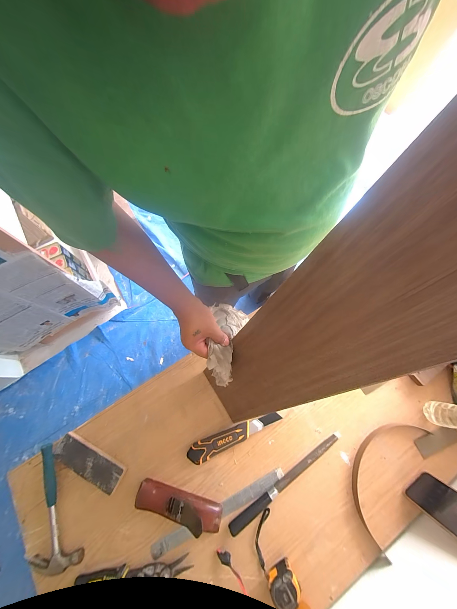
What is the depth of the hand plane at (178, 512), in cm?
47.4
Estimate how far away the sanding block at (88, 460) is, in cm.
52.2
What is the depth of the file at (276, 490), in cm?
50.3
